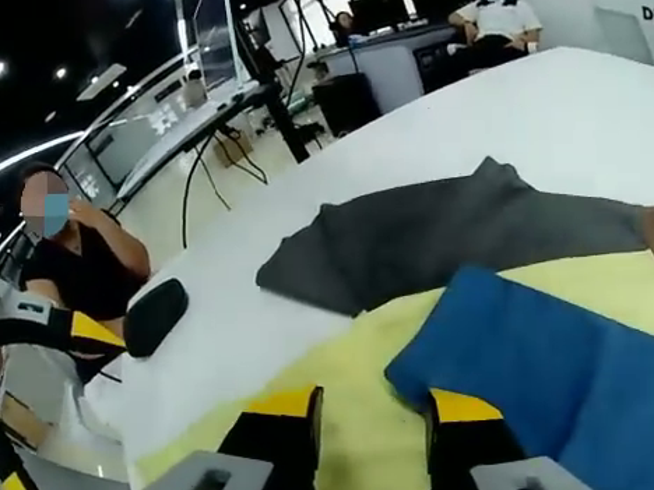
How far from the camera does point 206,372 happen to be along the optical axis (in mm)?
202

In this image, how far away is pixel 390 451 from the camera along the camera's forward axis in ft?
0.362

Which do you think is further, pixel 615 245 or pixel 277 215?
pixel 277 215

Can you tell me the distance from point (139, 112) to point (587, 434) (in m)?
6.109

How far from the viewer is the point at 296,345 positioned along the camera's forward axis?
18.6cm

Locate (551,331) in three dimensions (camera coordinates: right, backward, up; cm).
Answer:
(11.1, -11.2, -4.3)

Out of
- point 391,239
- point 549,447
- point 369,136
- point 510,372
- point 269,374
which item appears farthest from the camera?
point 369,136

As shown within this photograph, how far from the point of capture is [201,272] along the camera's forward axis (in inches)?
12.28

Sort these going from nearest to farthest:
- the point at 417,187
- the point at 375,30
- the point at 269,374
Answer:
1. the point at 269,374
2. the point at 417,187
3. the point at 375,30

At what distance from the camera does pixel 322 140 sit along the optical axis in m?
2.588

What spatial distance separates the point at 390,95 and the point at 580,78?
5.785 feet

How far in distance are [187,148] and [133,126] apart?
17.854 feet

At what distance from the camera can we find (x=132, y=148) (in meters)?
4.283

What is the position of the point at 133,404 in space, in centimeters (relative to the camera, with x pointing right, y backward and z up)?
(-19.5, -21.0, -14.9)

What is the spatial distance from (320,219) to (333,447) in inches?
7.36

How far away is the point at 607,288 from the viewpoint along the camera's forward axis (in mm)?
107

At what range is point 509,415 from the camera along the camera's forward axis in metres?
0.095

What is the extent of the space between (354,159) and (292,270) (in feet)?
0.593

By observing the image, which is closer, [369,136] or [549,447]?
[549,447]

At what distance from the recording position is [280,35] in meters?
4.781

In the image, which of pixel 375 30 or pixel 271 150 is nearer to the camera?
pixel 375 30

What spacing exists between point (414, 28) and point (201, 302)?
2451mm

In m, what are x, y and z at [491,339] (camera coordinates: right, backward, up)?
(0.082, -0.126, -0.048)
